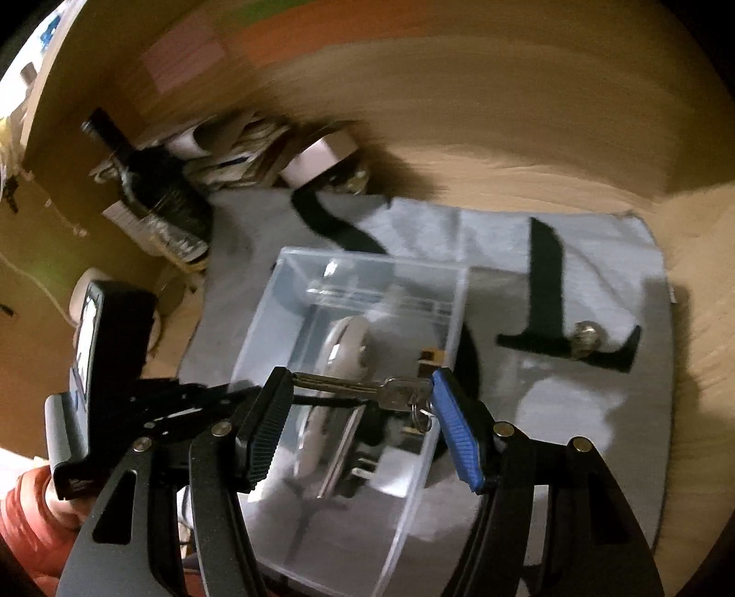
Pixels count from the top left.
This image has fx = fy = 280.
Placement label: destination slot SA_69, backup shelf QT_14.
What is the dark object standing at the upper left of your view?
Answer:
It is a dark bottle with a label on it.
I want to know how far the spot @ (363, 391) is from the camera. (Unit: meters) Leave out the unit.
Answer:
0.114
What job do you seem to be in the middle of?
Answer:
Moving a small metal item over a bin
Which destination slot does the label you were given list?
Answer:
The destination slot is SA_69.
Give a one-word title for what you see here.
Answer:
Sorting
